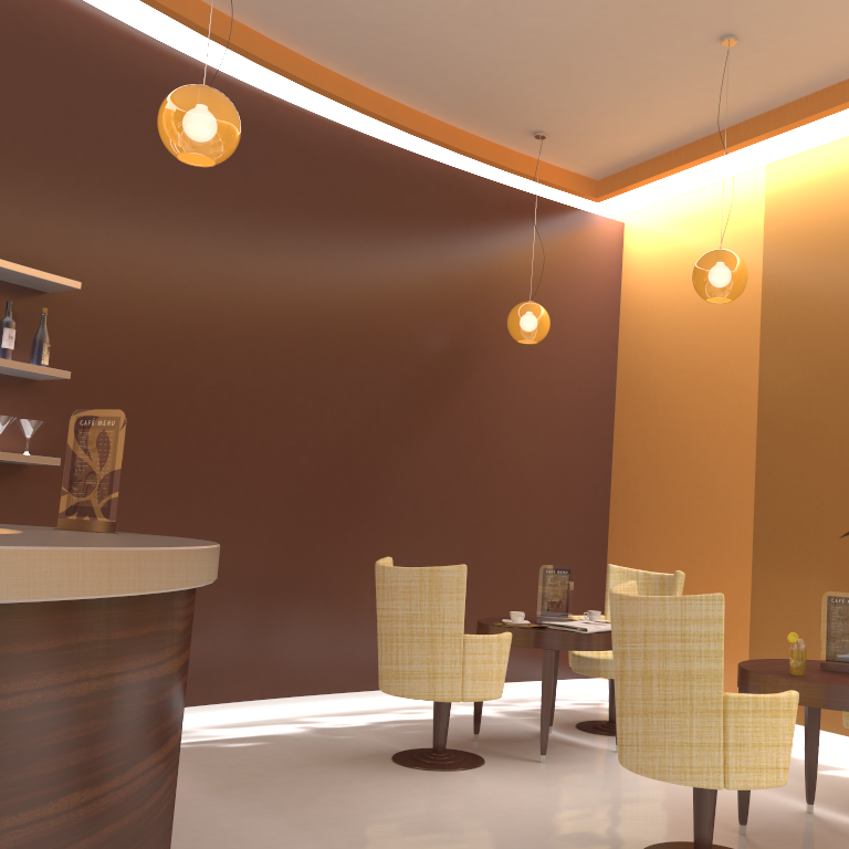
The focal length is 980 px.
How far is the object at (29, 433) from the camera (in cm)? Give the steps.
Edge pixels: (30, 418), (30, 456)
Actual span ≈ 17.8 cm
Span in pixels = 456 − 418 = 38 px
Distance from the camera = focal length × actual span ÷ span in pixels = 980 × 17.8 ÷ 38 = 459.1 cm
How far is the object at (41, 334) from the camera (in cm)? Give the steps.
Edge pixels: (44, 307), (38, 365)
Actual span ≈ 28.4 cm
Span in pixels = √((44 − 38)² + (365 − 307)²) = 58 px
Distance from the camera = focal length × actual span ÷ span in pixels = 980 × 28.4 ÷ 58 = 479.9 cm
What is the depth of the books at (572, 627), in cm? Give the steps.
Edge pixels: (542, 625), (611, 625)
Actual span ≈ 38.0 cm
Span in pixels = 611 − 542 = 69 px
Distance from the camera = focal length × actual span ÷ span in pixels = 980 × 38.0 ÷ 69 = 539.7 cm
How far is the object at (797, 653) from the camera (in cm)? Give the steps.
Edge pixels: (795, 631), (798, 676)
Actual span ≈ 18.0 cm
Span in pixels = √((798 − 795)² + (676 − 631)²) = 45 px
Distance from the camera = focal length × actual span ÷ span in pixels = 980 × 18.0 ÷ 45 = 392.0 cm
